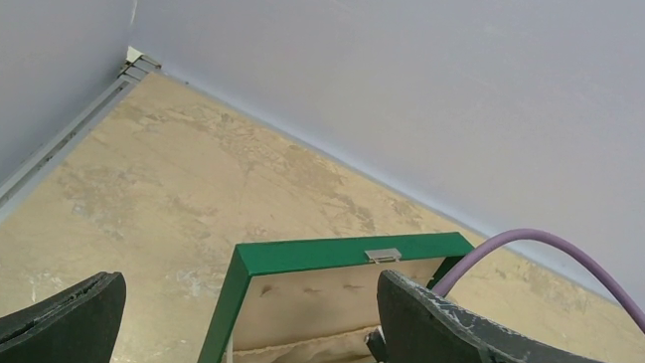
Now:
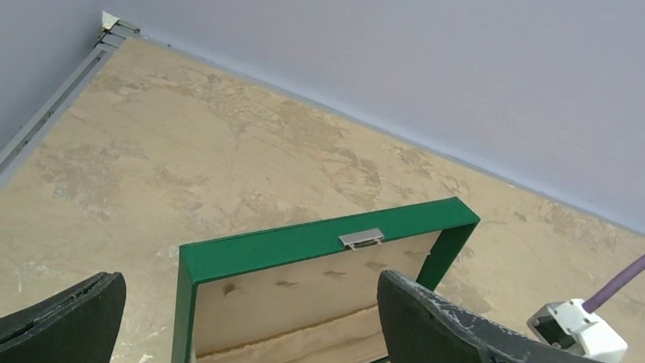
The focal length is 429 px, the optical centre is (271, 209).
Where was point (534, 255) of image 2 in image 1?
[512, 310]
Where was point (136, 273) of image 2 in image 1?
[144, 294]
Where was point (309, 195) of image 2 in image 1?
[309, 235]
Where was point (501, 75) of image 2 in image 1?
[490, 142]
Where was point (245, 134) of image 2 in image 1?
[253, 173]
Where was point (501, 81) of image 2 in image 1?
[489, 147]
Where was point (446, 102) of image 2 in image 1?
[439, 162]
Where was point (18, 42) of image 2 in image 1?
[55, 66]
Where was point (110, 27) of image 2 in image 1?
[134, 60]
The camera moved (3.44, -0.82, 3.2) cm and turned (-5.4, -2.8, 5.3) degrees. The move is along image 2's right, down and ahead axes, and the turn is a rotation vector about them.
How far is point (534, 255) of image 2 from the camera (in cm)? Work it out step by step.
Match in image 1: (512, 310)
Lens distortion: small
Corrected for the turn = (512, 310) rotated by (5.4, 2.8, -5.3) degrees = (543, 247)
Disparity in x = 543 − 534 = 9 px, too small to triangulate
Depth by eye ≈ 65.3 cm
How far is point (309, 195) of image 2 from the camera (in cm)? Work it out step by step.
Match in image 1: (309, 235)
Lens distortion: small
Corrected for the turn = (309, 235) rotated by (5.4, 2.8, -5.3) degrees = (331, 190)
Disparity in x = 331 − 309 = 22 px
Pixels from centre = 331 − 271 = 60 px
Depth = (focal length × move right − pixels from centre × move ahead) ÷ disparity = (429 × 3.44 − 60 × 3.2) ÷ 22 = (1475.76 − 192) ÷ 22 = 1283.76 ÷ 22 = 58.4 cm
